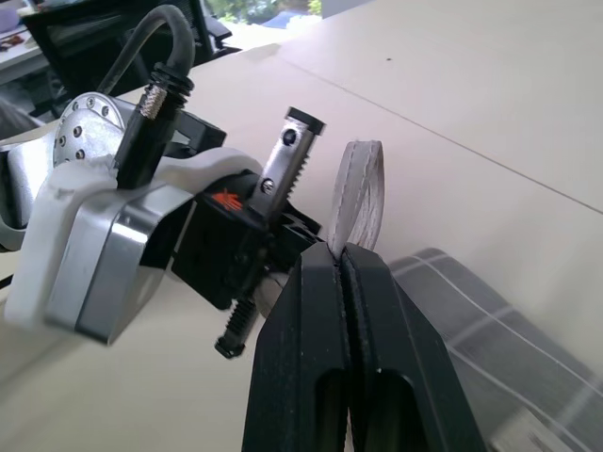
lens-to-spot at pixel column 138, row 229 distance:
4 in
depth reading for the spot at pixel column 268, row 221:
6 in
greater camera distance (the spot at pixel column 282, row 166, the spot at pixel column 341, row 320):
The spot at pixel column 282, row 166
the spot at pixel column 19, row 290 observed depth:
4 in
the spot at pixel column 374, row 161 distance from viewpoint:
4 in
